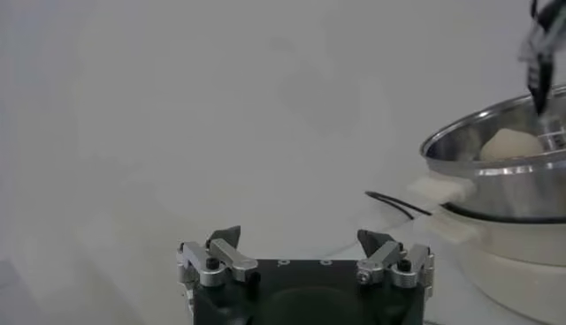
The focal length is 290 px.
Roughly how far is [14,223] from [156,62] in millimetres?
400

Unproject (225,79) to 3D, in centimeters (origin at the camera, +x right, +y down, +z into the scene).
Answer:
(-11.5, -17.5, 57.9)

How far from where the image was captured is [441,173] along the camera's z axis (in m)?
0.374

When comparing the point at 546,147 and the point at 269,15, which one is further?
the point at 269,15

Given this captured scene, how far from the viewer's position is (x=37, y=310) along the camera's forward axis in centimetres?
56.1

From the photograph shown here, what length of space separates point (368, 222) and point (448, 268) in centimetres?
20.9

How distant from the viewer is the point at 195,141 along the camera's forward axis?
582 mm

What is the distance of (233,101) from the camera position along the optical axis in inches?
23.09

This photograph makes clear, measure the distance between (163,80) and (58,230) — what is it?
34.8 centimetres

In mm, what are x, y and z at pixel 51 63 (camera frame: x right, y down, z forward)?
(-414, -186, 516)

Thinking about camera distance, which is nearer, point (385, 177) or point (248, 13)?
point (248, 13)

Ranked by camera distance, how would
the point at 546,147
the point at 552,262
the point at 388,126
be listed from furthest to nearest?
the point at 388,126 > the point at 546,147 > the point at 552,262

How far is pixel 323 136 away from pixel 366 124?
0.103m

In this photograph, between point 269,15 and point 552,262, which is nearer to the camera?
point 552,262

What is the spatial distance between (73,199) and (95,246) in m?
0.102

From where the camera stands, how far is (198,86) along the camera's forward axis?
22.47 inches

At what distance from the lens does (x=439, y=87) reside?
2.171 ft

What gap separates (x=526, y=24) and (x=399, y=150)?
413 millimetres

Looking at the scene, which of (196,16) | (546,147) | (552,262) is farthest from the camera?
(196,16)

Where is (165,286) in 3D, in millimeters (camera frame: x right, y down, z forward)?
(-244, 248, 603)

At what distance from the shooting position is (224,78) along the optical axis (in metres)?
0.578

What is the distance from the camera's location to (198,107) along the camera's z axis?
0.575 meters

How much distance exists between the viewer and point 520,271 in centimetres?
32.9
